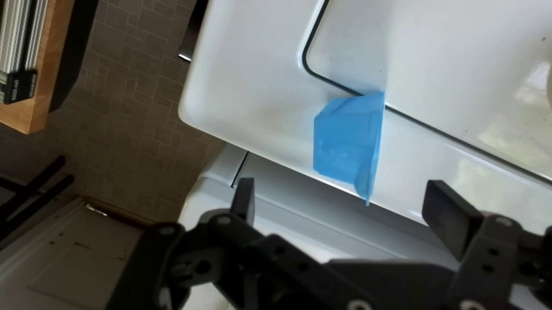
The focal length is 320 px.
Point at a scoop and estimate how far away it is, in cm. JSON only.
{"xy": [347, 140], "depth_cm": 21.3}
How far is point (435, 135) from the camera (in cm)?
27.7
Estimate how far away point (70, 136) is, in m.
1.313
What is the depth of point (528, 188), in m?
0.289
